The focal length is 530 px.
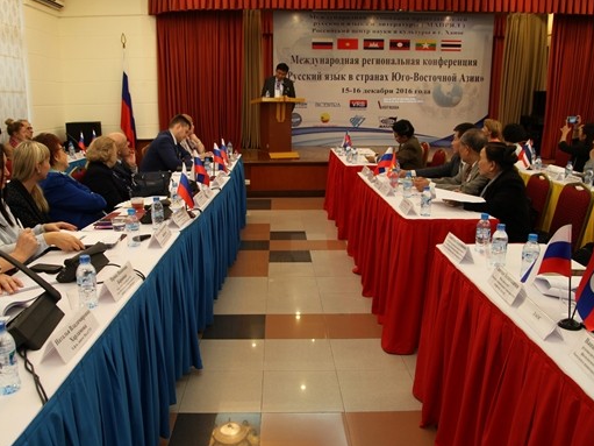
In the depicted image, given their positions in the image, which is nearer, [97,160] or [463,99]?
[97,160]

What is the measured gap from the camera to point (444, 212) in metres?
3.06

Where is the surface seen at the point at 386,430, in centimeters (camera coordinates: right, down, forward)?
(38, 89, 228)

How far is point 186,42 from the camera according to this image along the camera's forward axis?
840 centimetres

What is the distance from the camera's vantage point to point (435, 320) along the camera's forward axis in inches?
88.3

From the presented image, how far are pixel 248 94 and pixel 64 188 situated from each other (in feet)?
19.8

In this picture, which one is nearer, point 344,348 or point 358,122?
point 344,348

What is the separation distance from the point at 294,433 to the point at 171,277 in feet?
2.84

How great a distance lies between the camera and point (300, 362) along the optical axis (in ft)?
9.37

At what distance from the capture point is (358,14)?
863 centimetres

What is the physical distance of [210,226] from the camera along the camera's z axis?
11.3 feet

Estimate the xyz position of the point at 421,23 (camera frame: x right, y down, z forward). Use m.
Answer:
(2.02, -3.23, 8.74)

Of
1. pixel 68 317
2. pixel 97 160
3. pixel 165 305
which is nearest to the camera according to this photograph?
pixel 68 317

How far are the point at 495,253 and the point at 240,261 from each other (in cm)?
277

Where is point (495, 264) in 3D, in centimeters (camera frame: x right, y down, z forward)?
(78, 17, 212)

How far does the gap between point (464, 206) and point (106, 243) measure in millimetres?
2048

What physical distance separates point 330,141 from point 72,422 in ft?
26.5

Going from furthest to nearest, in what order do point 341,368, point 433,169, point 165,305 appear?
point 433,169
point 341,368
point 165,305

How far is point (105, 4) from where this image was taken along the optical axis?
813cm

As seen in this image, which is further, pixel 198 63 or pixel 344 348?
pixel 198 63

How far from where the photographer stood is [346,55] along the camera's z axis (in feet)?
28.7

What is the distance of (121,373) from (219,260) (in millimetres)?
2175

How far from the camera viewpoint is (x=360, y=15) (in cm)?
864
